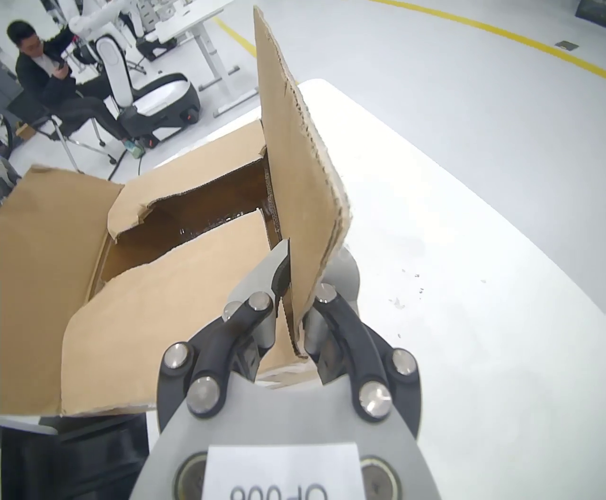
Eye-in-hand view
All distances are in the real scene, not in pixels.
I'd like to know the distance between the point at (446,139) and the point at (427,454). Answer in a sentence.
Answer:
It comes to 138.3 centimeters.
From this vantage point, how far off is the point at (427,454)? Answer in a sentence.
Answer:
That's 21.5 centimeters.
From the camera's point of view, is the point at (384,81) or the point at (354,322) farther away? Answer in a sentence.
Answer:
The more distant is the point at (384,81).
What's the depth of the point at (436,241) in this frame? Tell me briefly.
Answer:
31.7 centimeters or so.
Camera-to-point at (511,197) range? Tell me briefly.
Answer:
Estimated at 91.3 centimeters.
Need depth of the point at (526,151) from the camera. Tell me briefly.
Answer:
About 97.9 centimeters from the camera.
Looking at this photo, what's the depth of the point at (446,139)? Tell me briefly.
Answer:
Maybe 115.3 centimeters.
